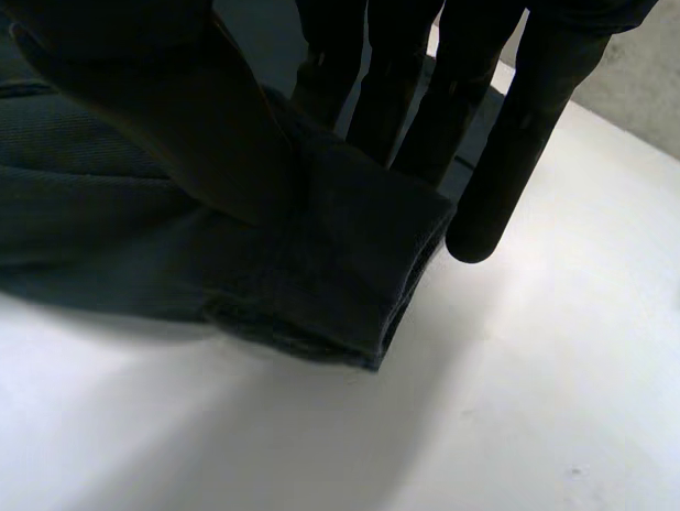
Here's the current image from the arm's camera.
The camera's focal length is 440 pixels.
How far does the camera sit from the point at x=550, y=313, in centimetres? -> 22.6 centimetres
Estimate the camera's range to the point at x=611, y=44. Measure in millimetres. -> 563 millimetres
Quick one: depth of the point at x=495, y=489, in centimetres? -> 14.6 centimetres
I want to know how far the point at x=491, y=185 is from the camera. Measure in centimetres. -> 12.4 centimetres
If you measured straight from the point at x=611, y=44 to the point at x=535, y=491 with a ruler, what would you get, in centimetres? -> 62.1 centimetres
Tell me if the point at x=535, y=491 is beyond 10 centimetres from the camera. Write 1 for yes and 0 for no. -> 1
